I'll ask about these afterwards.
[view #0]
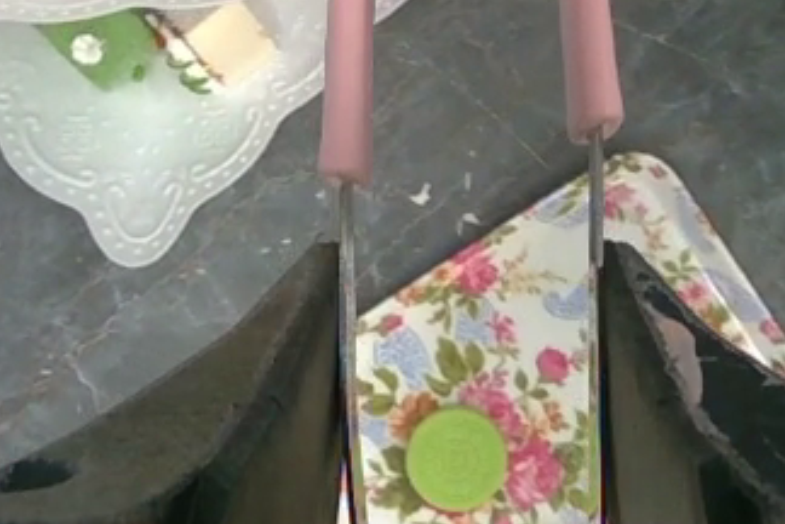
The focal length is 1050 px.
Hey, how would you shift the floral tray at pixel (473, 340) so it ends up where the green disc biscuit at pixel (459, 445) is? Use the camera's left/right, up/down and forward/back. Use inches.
left by 0.2 inches, down by 1.7 inches, back by 0.5 inches
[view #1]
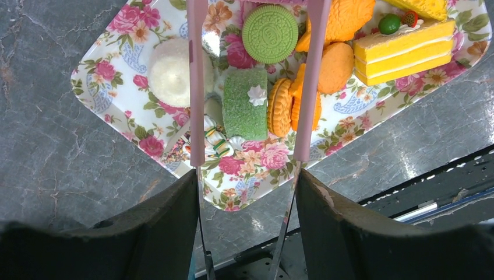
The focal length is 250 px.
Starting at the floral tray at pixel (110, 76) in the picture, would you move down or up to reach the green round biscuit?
up
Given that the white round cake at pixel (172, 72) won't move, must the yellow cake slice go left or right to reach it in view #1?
left
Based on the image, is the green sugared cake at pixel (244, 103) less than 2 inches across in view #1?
yes
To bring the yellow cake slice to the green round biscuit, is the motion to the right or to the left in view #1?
left
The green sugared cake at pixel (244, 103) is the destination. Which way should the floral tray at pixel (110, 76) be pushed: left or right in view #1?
right
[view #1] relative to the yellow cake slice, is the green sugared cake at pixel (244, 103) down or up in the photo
down
